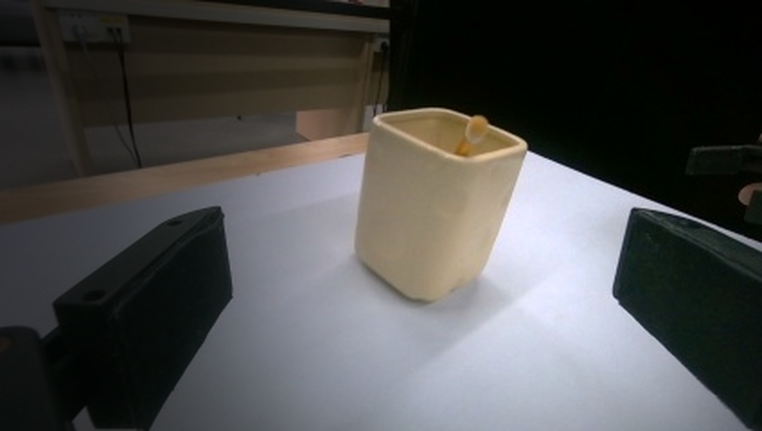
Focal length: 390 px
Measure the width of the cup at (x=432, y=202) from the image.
98 mm.
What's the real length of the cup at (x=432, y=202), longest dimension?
140 mm.
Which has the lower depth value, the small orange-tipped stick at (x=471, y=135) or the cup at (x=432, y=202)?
The cup.
